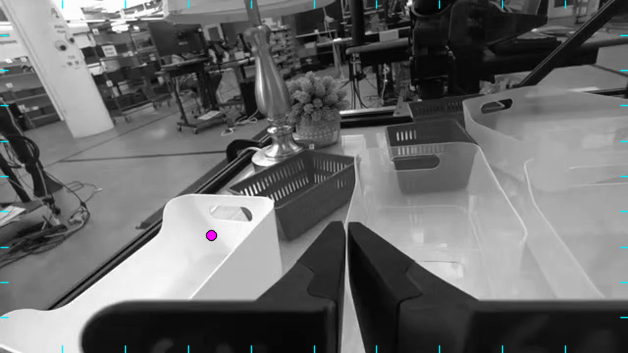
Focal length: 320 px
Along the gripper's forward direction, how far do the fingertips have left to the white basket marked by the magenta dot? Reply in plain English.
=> For the fingertips to be even with the white basket marked by the magenta dot, the arm must advance 0.253 m.
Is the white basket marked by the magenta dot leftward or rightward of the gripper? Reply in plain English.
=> Compared with the jaws, the white basket marked by the magenta dot is off to the left.
